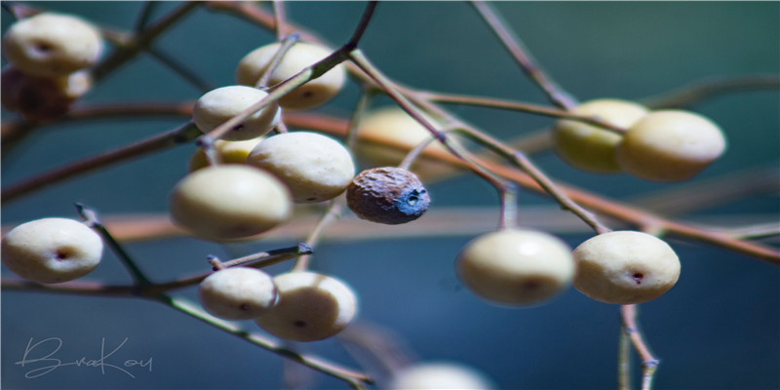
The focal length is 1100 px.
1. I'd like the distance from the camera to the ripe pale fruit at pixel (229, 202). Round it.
The ripe pale fruit at pixel (229, 202) sits 0.12 m from the camera.
